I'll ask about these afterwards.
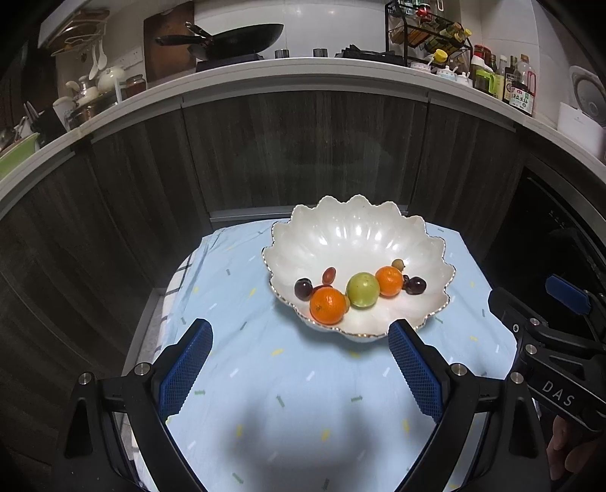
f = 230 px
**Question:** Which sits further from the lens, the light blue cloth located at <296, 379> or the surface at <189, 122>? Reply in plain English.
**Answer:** Probably the surface at <189, 122>.

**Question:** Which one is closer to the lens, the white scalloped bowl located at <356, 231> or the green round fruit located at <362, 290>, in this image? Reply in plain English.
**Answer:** Should be the green round fruit.

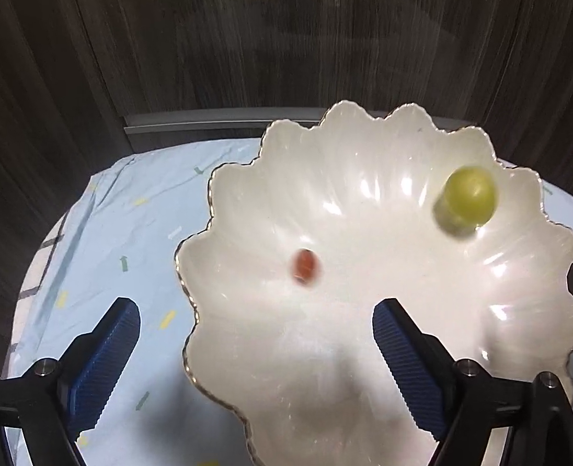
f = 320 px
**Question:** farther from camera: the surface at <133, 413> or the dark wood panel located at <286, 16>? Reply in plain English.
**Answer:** I'd go with the dark wood panel located at <286, 16>.

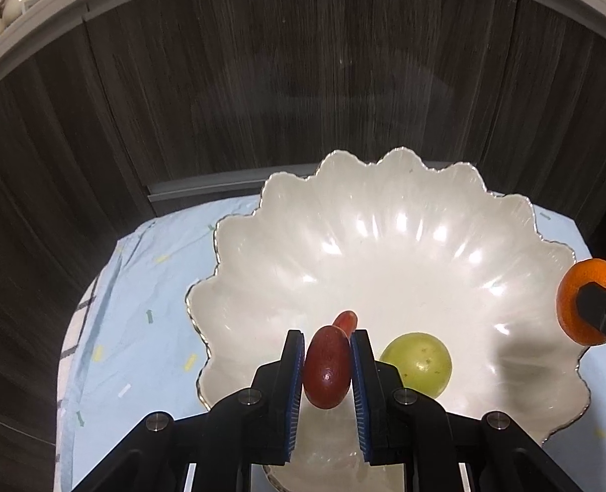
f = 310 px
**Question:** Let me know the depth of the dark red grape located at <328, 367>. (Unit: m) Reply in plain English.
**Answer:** The depth is 0.104 m.

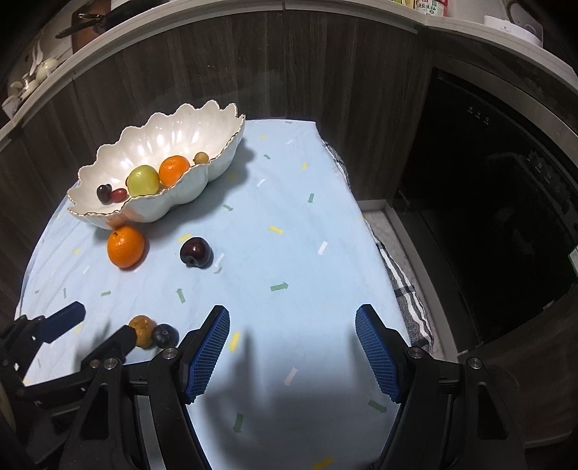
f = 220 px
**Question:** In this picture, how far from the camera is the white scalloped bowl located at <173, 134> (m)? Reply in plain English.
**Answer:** Roughly 0.327 m.

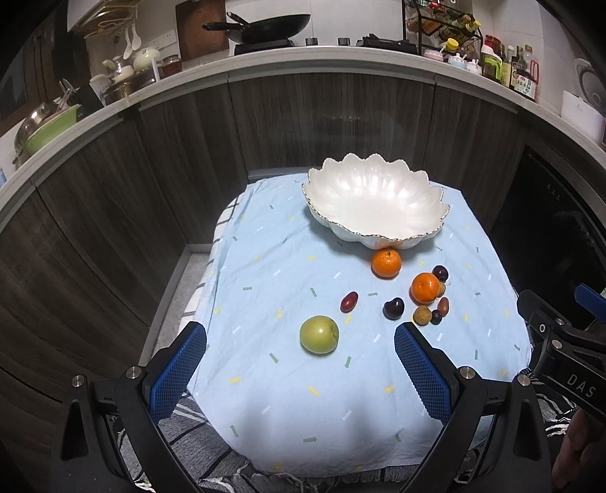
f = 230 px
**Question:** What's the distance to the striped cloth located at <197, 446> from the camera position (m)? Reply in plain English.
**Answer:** Somewhere near 0.183 m.

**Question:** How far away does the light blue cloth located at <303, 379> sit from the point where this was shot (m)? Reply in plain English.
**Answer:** The light blue cloth located at <303, 379> sits about 0.262 m away.

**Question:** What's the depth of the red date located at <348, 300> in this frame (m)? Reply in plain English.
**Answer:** Roughly 0.320 m.

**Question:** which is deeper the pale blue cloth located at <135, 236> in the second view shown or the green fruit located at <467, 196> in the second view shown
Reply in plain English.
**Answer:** the pale blue cloth

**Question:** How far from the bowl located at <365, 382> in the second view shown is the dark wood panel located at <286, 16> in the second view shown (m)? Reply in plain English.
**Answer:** 0.383 m

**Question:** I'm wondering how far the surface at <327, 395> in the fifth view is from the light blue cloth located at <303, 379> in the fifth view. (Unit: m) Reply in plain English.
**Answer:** ~0.037 m

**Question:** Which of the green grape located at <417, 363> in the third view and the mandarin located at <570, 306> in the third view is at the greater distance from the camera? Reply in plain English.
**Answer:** The green grape is the farther one.

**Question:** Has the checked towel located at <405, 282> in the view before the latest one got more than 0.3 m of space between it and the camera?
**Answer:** no

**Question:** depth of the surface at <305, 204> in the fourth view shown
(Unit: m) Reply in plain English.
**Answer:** The camera is 0.239 m from the surface at <305, 204> in the fourth view shown.

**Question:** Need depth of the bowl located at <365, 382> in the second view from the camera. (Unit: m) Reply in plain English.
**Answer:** Depth: 0.192 m.

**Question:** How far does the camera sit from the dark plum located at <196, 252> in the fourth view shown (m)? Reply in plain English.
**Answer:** The depth is 0.186 m.

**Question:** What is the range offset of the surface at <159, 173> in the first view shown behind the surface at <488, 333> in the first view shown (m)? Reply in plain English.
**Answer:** 0.266 m more distance.

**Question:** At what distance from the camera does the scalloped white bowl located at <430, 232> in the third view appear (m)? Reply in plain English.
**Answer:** Depth: 0.268 m.

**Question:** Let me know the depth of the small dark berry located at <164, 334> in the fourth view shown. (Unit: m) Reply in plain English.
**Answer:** 0.146 m from the camera.

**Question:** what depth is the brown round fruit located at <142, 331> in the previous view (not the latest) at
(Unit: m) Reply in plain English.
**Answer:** Approximately 0.141 m.

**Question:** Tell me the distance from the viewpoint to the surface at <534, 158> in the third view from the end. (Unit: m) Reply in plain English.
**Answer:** Around 0.433 m.

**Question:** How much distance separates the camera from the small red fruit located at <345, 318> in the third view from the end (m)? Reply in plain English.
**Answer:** I'd say 0.208 m.

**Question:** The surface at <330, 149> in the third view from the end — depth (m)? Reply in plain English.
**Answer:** Around 0.451 m.

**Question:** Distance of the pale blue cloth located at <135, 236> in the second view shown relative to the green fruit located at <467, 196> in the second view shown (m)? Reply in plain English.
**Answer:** 0.274 m

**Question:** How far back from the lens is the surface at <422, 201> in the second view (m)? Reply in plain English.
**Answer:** Somewhere near 0.264 m.

